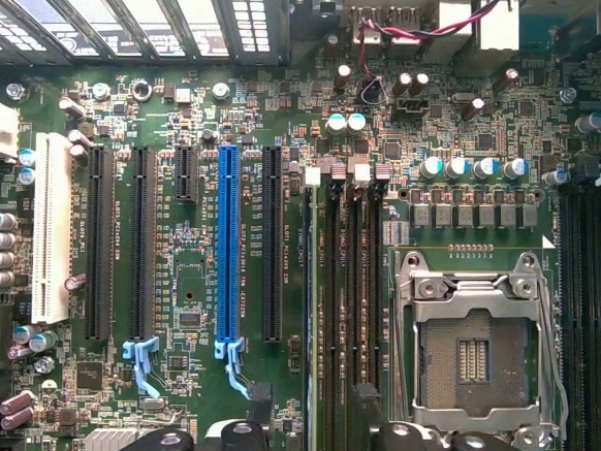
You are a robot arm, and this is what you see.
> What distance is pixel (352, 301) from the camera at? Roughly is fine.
0.19 meters
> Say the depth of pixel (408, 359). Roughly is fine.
0.19 meters
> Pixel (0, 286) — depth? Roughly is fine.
0.18 meters
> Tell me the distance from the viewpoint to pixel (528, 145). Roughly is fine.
0.20 meters
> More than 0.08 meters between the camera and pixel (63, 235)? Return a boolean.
true
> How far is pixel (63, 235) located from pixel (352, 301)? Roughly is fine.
0.14 meters
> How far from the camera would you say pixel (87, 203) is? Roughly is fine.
0.19 meters
